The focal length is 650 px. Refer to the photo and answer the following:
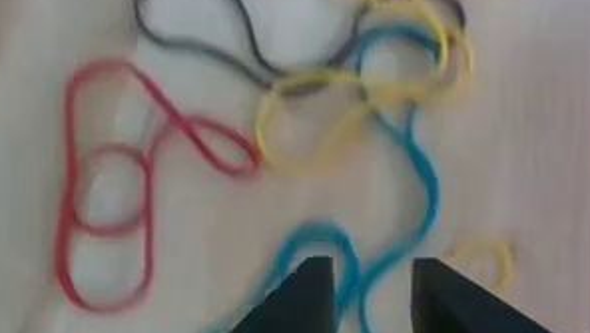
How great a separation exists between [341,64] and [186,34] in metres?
0.057

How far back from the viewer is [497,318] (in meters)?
0.081

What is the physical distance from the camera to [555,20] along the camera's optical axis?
25.3 cm

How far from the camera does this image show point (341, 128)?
0.229 metres

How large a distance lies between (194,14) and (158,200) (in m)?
0.072

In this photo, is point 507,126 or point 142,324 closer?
point 142,324

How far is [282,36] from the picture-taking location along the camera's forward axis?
0.241 meters

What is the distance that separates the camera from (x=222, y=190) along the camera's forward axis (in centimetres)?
21.8

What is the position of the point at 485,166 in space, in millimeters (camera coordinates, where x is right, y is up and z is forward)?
(68, 0, 229)

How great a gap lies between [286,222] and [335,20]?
81 millimetres

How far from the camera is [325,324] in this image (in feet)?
0.265

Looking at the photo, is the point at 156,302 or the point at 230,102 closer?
the point at 156,302

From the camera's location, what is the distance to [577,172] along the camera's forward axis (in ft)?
0.757

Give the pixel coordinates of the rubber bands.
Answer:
(288, 106)

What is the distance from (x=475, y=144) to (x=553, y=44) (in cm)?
5.6

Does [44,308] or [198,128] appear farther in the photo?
[198,128]

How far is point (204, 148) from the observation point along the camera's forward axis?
21.3cm

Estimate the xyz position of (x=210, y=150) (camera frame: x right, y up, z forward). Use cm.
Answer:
(-2.7, 0.5, 21.4)
